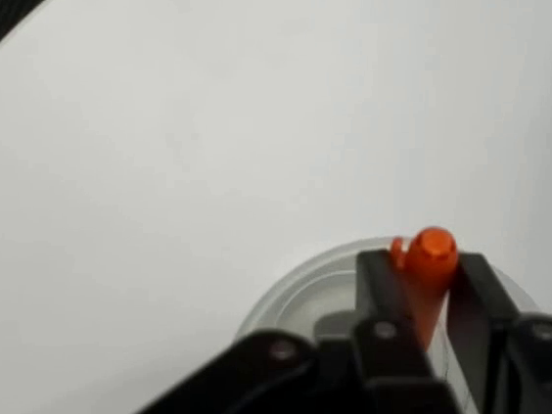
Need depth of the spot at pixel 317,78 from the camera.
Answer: 11.8 inches
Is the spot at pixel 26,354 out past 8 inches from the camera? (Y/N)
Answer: Y
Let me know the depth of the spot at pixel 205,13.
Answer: 11.9 inches
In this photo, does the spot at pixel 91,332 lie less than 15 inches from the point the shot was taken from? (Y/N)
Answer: Y
